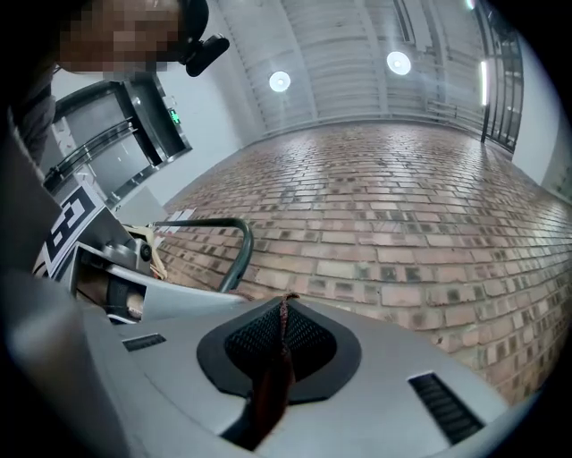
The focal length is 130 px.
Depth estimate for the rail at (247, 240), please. About 245 millimeters from the camera.
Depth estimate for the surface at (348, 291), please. About 319 millimeters from the camera.
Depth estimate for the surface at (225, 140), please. About 2847 millimeters from the camera.
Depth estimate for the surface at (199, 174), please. About 2399 millimeters from the camera.
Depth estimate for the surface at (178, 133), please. About 1780 millimeters from the camera.
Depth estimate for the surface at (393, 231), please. About 392 millimeters from the camera.
